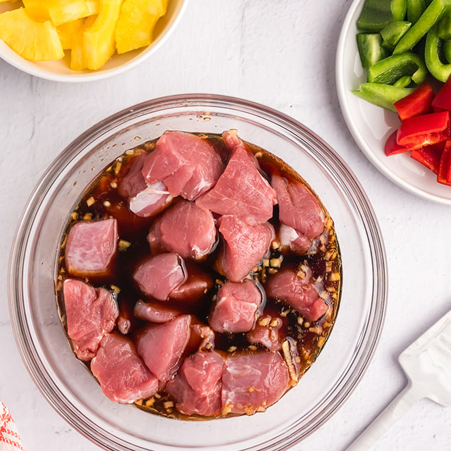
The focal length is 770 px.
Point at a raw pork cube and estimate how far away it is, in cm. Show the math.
Location: (241, 190)
Edges: (232, 151), (251, 225)
Apparent span = sqrt((251 - 232)^2 + (225 - 151)^2) = 76 px
Physical span ≈ 4.5 cm
Distance = focal length * physical span / apparent span = 770 * 4.5 / 76 = 45.6 cm
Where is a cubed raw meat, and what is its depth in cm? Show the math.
Location: (87, 316)
Edges: (85, 283), (90, 358)
Apparent span = sqrt((90 - 85)^2 + (358 - 283)^2) = 75 px
Physical span ≈ 4.4 cm
Distance = focal length * physical span / apparent span = 770 * 4.4 / 75 = 45.2 cm
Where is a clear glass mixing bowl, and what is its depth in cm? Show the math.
Location: (156, 428)
Edges: (16, 336), (381, 244)
Apparent span = sqrt((381 - 16)^2 + (336 - 244)^2) = 376 px
Physical span ≈ 24.0 cm
Distance = focal length * physical span / apparent span = 770 * 24.0 / 376 = 49.1 cm
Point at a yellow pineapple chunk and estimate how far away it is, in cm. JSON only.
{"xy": [141, 13], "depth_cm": 46.2}
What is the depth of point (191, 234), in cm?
44.7
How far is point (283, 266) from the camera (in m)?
0.47
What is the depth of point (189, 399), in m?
0.45
